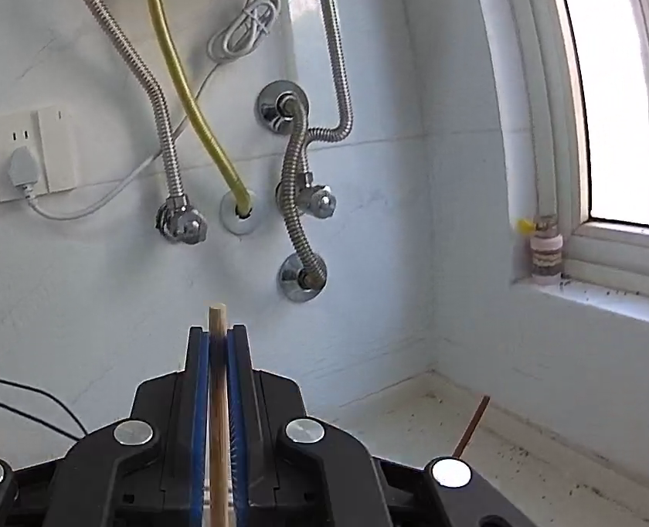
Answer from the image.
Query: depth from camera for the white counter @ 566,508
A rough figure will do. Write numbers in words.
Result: forty-five centimetres
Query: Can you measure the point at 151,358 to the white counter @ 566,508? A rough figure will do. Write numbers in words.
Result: fifty-three centimetres
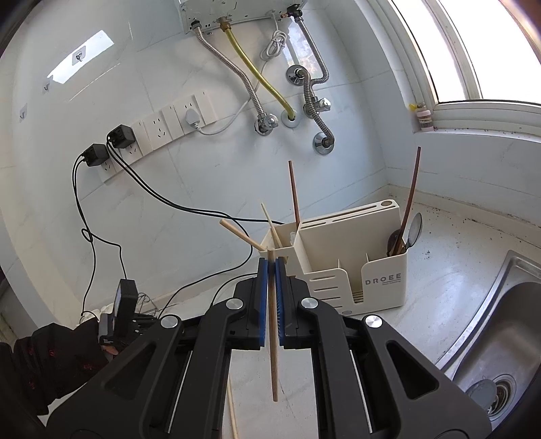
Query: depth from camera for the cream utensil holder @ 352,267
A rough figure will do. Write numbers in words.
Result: thirty-one centimetres
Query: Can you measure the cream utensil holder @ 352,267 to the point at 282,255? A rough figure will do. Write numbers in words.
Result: twelve centimetres
